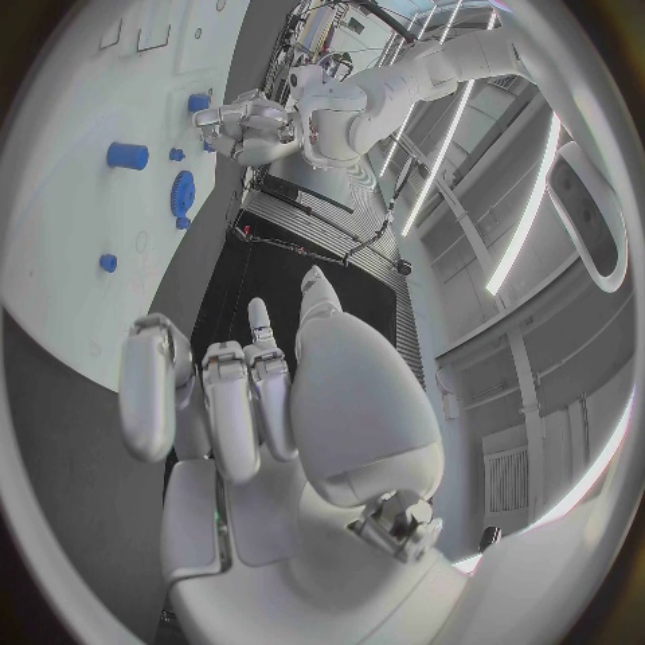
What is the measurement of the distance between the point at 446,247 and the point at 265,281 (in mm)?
2959

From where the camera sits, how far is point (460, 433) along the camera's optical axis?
153.8 centimetres

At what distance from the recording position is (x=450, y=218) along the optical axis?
2397mm

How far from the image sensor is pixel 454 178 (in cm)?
236.0

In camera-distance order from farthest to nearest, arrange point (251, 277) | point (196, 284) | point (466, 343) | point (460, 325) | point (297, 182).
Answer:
1. point (460, 325)
2. point (466, 343)
3. point (251, 277)
4. point (297, 182)
5. point (196, 284)

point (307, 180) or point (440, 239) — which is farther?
point (440, 239)

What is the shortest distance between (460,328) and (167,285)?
2.96 meters

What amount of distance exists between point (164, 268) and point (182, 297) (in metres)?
0.13

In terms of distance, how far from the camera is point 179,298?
13.29 inches

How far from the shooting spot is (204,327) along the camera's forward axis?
0.81 m

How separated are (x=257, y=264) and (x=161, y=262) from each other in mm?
829

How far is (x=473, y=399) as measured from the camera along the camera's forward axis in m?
1.62

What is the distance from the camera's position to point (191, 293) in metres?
0.41

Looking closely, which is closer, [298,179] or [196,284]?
[196,284]

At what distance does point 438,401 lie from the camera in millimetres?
1549

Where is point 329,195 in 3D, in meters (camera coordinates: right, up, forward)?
(0.051, 0.390, 0.628)

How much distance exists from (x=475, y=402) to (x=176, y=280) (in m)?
2.67

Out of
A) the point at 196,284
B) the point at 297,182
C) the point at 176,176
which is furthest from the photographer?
the point at 297,182

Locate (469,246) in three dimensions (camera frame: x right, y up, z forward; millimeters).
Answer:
(2382, 951, 2129)

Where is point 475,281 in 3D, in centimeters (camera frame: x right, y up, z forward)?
(232.2, 48.5, 202.9)

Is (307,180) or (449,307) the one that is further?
(449,307)

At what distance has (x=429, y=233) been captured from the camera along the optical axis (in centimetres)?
274.8

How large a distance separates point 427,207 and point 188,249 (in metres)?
3.78
